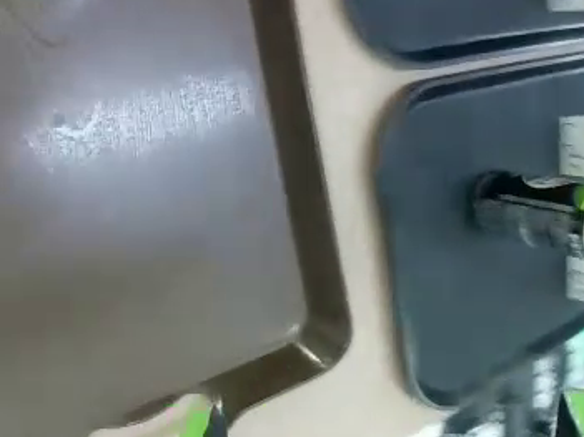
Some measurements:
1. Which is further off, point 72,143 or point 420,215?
Point 420,215
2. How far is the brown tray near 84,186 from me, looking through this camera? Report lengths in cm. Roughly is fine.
32cm
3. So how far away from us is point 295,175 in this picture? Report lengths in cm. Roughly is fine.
38cm
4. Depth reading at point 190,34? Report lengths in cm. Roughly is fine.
33cm
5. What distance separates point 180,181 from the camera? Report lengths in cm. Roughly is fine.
35cm
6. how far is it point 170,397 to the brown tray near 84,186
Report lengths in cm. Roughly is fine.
14cm
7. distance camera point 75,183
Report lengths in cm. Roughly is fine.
32cm
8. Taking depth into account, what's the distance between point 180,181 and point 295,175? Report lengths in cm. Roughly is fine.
7cm
